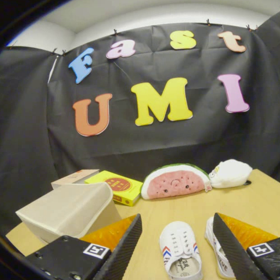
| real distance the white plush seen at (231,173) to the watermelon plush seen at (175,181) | 23 cm. |
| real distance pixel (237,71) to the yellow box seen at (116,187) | 109 cm. |
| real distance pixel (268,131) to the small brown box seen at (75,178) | 124 cm. |
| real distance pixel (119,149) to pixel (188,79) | 69 cm. |
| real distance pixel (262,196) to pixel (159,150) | 65 cm. |
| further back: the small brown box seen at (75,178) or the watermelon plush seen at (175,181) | The small brown box. |
